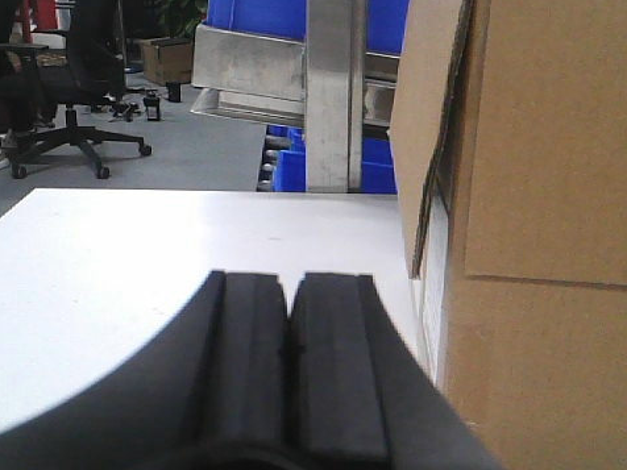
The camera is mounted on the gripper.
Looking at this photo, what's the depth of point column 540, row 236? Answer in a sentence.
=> The depth at point column 540, row 236 is 29.6 centimeters.
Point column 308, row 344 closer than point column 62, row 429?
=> no
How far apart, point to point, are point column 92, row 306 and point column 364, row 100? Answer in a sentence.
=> The estimated distance from point column 364, row 100 to point column 92, row 306 is 37.7 centimeters.
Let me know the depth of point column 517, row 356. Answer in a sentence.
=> The image puts point column 517, row 356 at a depth of 32.7 centimeters.
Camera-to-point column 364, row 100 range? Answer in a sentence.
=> The camera sees point column 364, row 100 at a depth of 72.5 centimeters.
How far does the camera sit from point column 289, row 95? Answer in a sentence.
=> The estimated depth of point column 289, row 95 from the camera is 76.0 centimeters.
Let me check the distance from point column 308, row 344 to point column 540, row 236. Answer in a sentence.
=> The distance separating point column 308, row 344 and point column 540, row 236 is roughly 22.7 centimeters.
